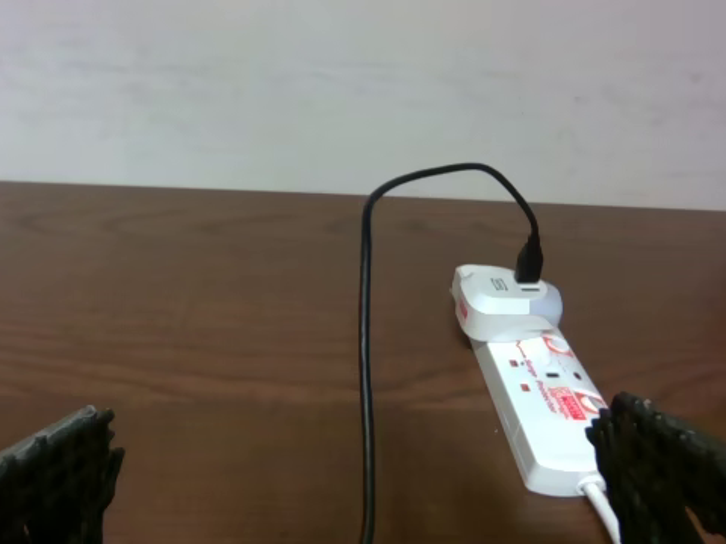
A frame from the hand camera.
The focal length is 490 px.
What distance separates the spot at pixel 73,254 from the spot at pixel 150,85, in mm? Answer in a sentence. A straight line from the spot at pixel 73,254 to the spot at pixel 150,85 would be 211 mm long.
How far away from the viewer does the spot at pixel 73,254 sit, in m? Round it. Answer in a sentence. The spot at pixel 73,254 has a depth from the camera of 0.45 m.
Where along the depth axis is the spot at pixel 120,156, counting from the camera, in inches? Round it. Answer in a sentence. Looking through the camera, the spot at pixel 120,156 is about 22 in away.
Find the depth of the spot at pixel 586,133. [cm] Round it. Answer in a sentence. From where the picture was taken, the spot at pixel 586,133 is about 60 cm away.
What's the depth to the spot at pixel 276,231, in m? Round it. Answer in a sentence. Measured from the camera, the spot at pixel 276,231 is 0.52 m away.
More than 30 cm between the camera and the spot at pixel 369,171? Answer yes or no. Yes.
